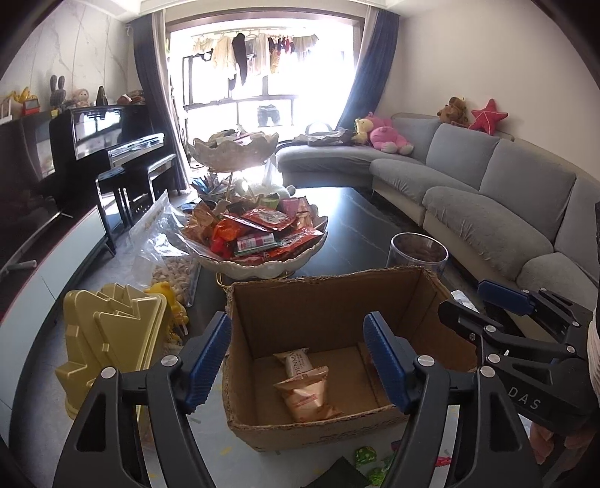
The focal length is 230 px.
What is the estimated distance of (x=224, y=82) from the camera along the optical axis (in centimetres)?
274.3

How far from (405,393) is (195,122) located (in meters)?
4.291

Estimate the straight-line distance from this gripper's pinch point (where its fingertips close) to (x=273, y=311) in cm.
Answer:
12.8

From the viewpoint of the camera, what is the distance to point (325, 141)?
1822 mm

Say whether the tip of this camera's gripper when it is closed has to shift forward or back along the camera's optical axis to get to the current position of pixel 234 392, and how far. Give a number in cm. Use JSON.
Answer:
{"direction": "forward", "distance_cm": 2.0}

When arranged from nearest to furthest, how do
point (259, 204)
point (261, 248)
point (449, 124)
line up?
point (261, 248) < point (259, 204) < point (449, 124)

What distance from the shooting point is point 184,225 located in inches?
18.28

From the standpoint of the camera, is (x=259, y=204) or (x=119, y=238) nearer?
(x=259, y=204)

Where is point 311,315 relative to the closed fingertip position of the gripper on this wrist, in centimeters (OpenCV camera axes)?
(1.6, 3.6, 13.5)

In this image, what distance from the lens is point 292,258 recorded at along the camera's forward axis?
0.384 meters

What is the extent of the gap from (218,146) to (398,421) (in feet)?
1.569

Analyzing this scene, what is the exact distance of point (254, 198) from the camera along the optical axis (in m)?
0.536

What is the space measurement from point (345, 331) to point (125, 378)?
0.902 ft

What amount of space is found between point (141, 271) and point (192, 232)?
12.1cm

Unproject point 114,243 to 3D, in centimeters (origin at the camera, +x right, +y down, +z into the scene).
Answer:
(-130.6, -8.6, 126.1)

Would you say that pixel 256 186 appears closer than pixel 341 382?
No

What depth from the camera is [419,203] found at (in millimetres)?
1180

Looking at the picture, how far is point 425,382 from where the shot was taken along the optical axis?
0.205ft

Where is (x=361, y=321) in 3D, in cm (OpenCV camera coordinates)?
(8.5, 8.7, 28.9)

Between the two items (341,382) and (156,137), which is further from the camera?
(156,137)

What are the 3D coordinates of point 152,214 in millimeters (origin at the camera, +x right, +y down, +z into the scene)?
(-283, -81, 382)

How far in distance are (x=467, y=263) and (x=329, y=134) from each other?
1.730 m

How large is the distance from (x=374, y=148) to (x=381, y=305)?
2142 millimetres

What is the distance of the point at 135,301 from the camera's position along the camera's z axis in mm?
227

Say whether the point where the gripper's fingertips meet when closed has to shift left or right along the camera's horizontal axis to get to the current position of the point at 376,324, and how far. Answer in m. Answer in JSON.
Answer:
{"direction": "right", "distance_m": 0.038}

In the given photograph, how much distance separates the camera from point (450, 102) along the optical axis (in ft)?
4.565

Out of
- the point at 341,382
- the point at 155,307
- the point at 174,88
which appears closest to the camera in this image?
the point at 155,307
